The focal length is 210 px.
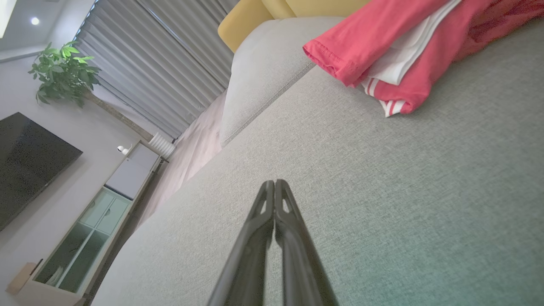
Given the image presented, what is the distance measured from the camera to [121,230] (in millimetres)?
2162

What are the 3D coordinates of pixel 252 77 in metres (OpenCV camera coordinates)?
(-0.071, -0.326, 0.741)

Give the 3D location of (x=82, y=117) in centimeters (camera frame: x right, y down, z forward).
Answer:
(-253.9, -69.8, 270.9)

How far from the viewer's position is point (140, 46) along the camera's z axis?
315.1cm

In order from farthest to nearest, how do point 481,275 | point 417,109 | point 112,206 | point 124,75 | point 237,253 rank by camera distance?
point 124,75 → point 112,206 → point 417,109 → point 481,275 → point 237,253

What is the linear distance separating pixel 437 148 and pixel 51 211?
284.1 centimetres

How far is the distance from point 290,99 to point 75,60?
144.05 inches

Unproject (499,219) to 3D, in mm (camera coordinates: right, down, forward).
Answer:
(124, 27, 109)

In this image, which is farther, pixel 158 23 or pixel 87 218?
pixel 158 23

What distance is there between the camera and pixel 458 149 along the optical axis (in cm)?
13.8

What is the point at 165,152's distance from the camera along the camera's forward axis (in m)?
3.292

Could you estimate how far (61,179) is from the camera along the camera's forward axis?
83.03 inches

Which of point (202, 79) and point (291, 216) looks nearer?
point (291, 216)

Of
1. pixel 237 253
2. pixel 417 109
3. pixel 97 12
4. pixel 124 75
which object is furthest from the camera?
pixel 124 75

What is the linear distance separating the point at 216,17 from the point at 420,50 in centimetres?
370.3

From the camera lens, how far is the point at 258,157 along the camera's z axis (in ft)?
0.988

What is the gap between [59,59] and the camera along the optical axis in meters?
2.482

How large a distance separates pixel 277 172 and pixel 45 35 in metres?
4.612

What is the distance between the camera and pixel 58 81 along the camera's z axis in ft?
8.117

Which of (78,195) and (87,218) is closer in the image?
(87,218)

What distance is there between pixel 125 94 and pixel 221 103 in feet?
6.052

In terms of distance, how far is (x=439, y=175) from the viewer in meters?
0.138

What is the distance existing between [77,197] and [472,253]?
2966mm
